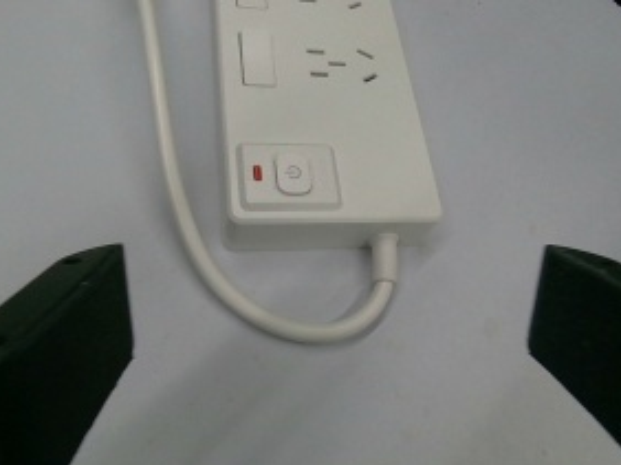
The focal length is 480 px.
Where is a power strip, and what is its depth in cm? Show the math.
Location: (327, 155)
Edge pixels: (223, 126), (417, 118)
Apparent size = sqrt((417 - 223)^2 + (126 - 118)^2) = 194 px
Real size ≈ 8.3 cm
Depth = focal length * real size / apparent size = 480 * 8.3 / 194 = 20.5 cm
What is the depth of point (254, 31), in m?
0.20
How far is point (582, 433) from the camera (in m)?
0.19
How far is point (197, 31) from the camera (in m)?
0.23
